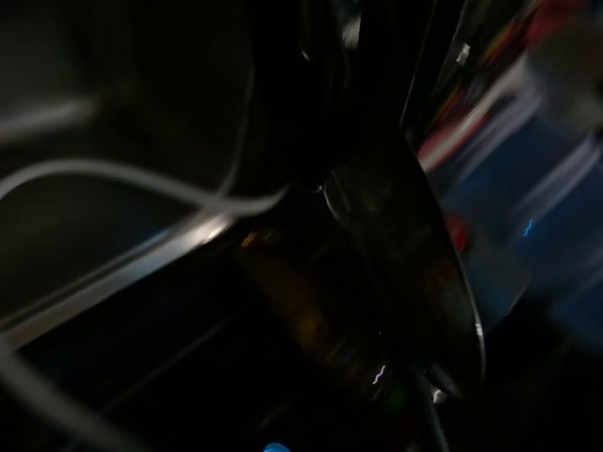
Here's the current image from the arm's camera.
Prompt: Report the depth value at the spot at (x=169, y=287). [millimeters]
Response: 409

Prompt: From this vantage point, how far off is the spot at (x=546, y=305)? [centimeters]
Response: 48.0

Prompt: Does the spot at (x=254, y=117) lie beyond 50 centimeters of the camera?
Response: No

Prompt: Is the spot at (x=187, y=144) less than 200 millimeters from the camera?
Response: No

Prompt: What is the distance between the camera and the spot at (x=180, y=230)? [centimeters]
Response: 38.6

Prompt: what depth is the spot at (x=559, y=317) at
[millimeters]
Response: 477

